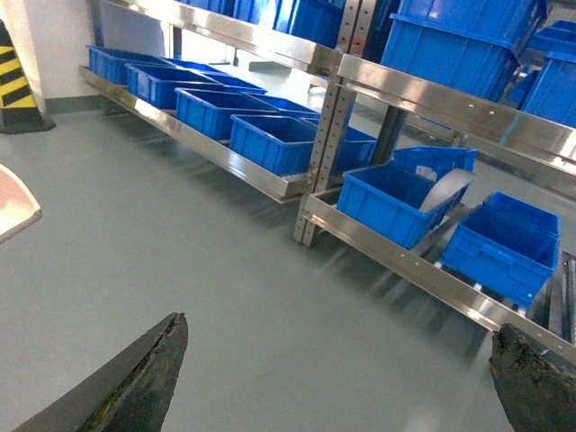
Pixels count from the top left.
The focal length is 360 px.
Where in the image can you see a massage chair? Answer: I can't spot any massage chair.
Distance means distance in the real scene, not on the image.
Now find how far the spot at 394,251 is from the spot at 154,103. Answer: ~1.56 m.
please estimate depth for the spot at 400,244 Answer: ~1.31 m.
